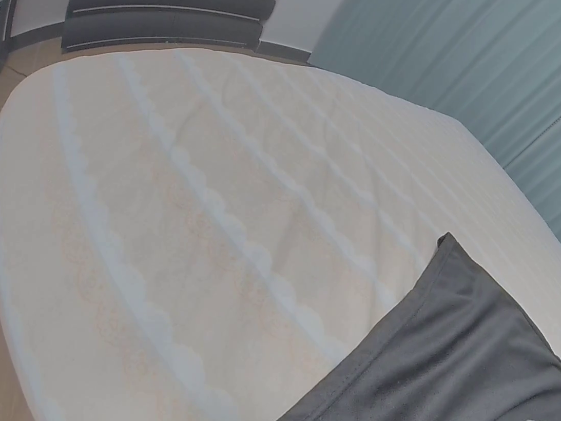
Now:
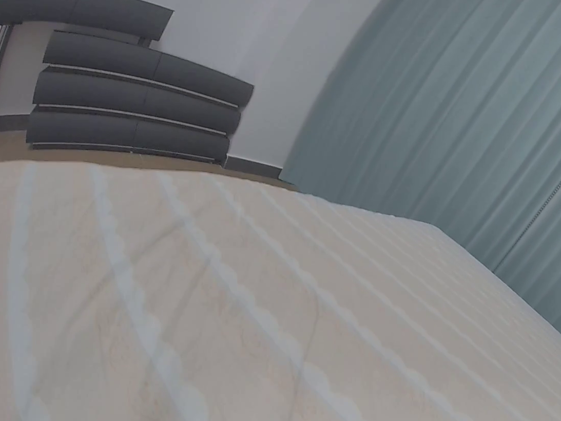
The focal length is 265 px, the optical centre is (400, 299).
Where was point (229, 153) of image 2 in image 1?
[261, 38]
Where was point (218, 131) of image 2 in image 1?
[253, 17]
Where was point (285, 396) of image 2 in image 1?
[409, 178]
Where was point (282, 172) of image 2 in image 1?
[310, 56]
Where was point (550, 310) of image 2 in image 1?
[547, 211]
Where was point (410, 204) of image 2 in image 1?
[438, 98]
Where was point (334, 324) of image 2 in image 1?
[417, 162]
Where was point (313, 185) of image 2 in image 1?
[343, 70]
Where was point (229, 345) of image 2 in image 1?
[386, 157]
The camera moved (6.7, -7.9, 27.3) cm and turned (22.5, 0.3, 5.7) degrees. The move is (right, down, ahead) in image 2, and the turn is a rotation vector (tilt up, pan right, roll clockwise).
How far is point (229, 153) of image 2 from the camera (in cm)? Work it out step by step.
In image 1: (261, 38)
Lens distortion: too large to triangulate
Depth ≈ 141.8 cm
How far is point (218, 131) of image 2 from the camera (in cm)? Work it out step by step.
In image 1: (253, 17)
Lens distortion: too large to triangulate
Depth ≈ 125.4 cm
